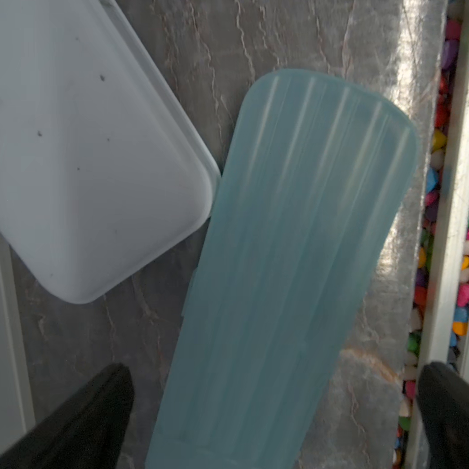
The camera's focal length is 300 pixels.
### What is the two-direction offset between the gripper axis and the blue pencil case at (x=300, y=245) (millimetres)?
right 14 and up 13

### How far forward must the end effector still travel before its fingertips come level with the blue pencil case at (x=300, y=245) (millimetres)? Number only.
51

